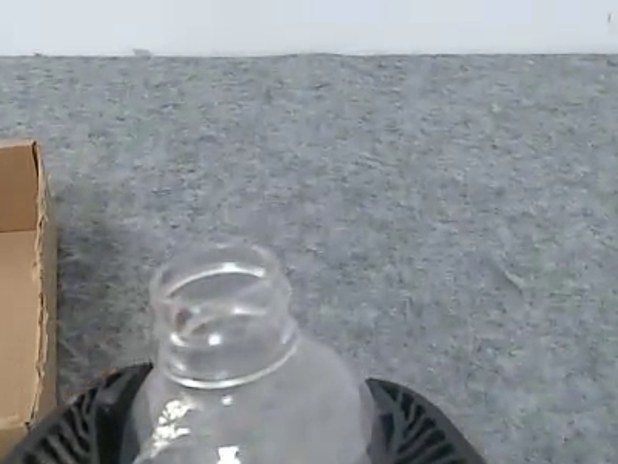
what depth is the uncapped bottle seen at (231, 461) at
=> 110 millimetres.
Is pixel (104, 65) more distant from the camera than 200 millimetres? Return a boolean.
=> True
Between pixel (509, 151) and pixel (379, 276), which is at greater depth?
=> Pixel (509, 151).
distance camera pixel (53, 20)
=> 471 millimetres.
